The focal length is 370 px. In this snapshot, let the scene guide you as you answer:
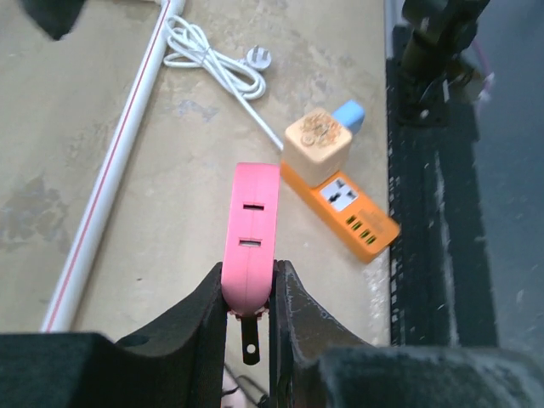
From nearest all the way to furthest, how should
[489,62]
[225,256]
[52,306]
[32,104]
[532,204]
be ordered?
1. [225,256]
2. [52,306]
3. [532,204]
4. [32,104]
5. [489,62]

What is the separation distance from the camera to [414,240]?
0.429 m

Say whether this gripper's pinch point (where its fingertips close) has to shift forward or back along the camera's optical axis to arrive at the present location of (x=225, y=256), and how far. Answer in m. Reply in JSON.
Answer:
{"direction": "back", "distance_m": 0.031}

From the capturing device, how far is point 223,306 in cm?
9.7

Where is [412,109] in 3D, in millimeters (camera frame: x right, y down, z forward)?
(197, -132, 508)

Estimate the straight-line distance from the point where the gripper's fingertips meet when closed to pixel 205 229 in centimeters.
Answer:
29.1

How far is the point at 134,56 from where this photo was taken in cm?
55.0

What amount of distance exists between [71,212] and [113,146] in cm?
9.3

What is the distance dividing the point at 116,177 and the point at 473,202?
0.438 metres

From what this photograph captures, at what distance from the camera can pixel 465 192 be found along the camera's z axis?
1.495 ft

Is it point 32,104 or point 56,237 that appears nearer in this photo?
point 56,237

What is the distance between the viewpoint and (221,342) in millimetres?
73

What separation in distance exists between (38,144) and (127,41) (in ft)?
0.689

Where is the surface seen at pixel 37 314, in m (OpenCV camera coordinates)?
(-0.246, 0.117, 0.382)

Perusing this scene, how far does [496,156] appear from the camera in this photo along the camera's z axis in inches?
18.94

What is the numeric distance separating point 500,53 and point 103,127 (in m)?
0.607

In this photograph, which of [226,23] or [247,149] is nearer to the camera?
[247,149]

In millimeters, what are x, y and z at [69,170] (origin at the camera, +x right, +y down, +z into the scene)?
(-255, -42, 459)

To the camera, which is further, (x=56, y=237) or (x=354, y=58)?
(x=354, y=58)

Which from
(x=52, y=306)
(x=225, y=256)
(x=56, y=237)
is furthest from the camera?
(x=56, y=237)

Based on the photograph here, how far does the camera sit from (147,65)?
0.508 m

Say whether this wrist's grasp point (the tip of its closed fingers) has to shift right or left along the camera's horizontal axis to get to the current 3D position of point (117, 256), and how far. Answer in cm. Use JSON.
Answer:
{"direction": "left", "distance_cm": 16.8}

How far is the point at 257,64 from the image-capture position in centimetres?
52.4

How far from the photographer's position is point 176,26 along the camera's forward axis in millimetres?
572

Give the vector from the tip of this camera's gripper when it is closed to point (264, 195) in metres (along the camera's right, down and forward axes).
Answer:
(0.004, -0.028, -0.025)

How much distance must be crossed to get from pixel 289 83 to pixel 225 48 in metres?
0.120

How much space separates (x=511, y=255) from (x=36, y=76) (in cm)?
67.4
